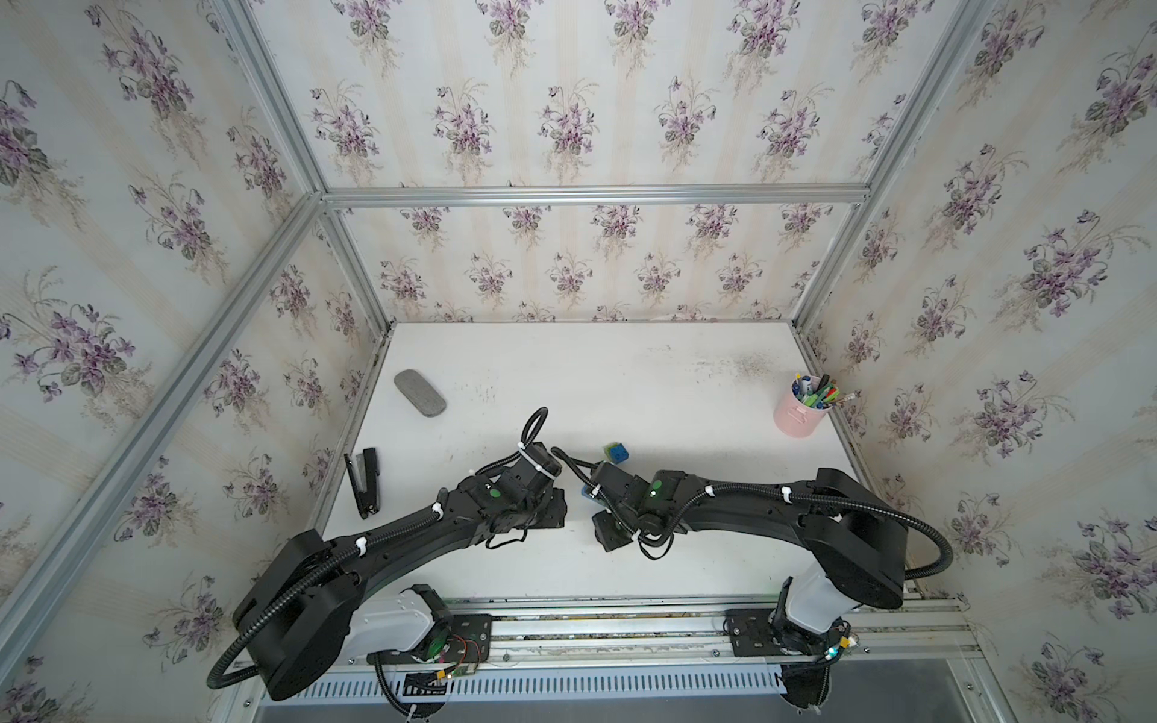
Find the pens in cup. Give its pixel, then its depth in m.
(808, 390), 0.963 m
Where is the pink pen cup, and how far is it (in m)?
(793, 417), 0.945 m
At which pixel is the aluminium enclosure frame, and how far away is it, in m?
(110, 496), 0.504 m
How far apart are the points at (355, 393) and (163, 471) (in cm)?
51.3
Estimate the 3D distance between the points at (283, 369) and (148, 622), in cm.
43.3
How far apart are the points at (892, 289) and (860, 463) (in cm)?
39.2
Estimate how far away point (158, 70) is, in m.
0.602
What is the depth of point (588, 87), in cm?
84.0
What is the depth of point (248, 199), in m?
0.763
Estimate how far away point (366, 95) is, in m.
0.823
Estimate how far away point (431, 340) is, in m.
1.220
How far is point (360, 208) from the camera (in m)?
0.992
